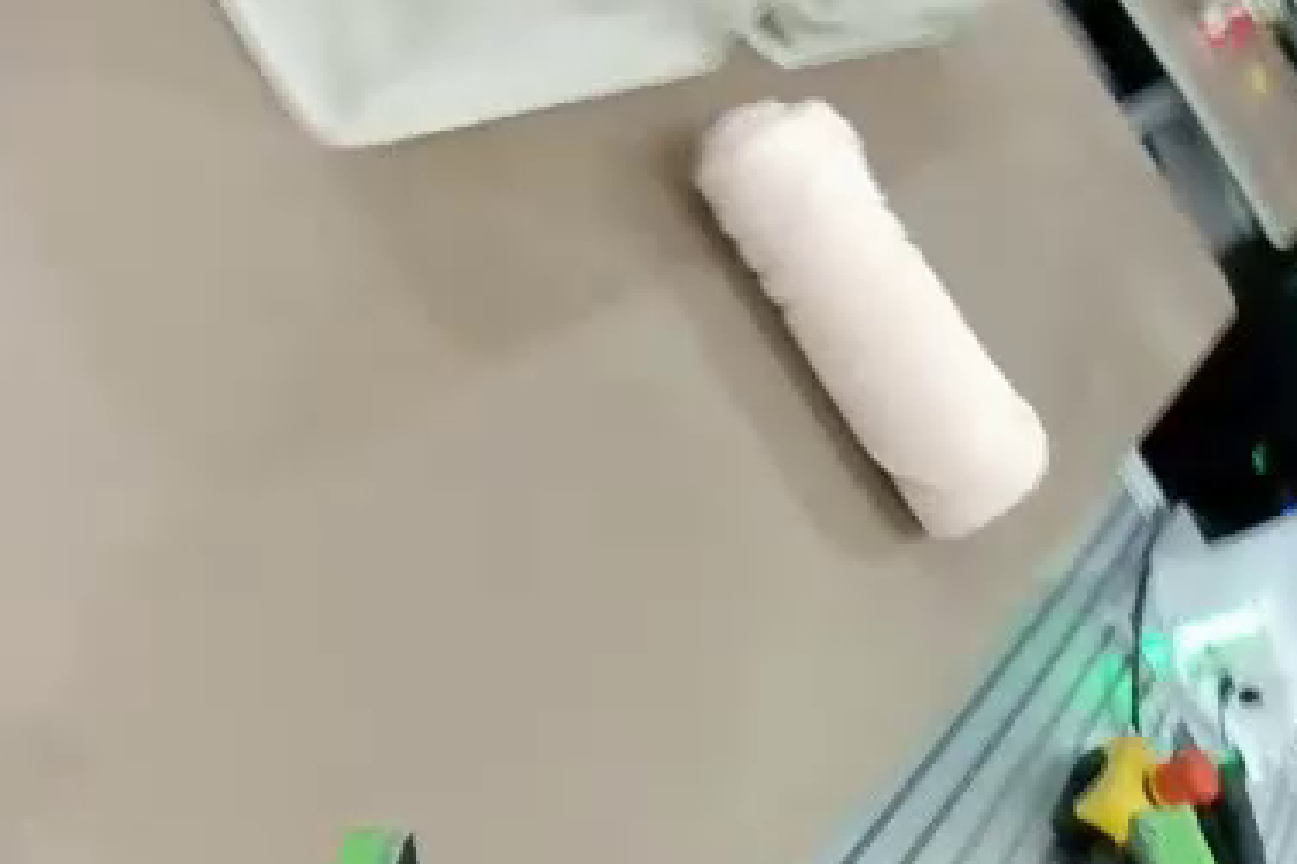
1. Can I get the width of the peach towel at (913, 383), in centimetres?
6.7 cm
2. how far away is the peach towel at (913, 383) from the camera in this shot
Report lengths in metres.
0.546 m
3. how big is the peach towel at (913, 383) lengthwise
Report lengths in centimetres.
21.7 cm
